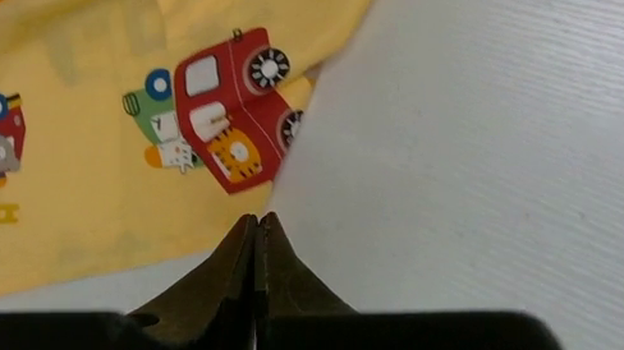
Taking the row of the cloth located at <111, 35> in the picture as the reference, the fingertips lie below it.
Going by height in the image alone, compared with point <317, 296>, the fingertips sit higher.
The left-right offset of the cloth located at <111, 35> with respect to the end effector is 8.8cm left.
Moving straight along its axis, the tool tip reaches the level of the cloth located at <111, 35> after 15.8cm.
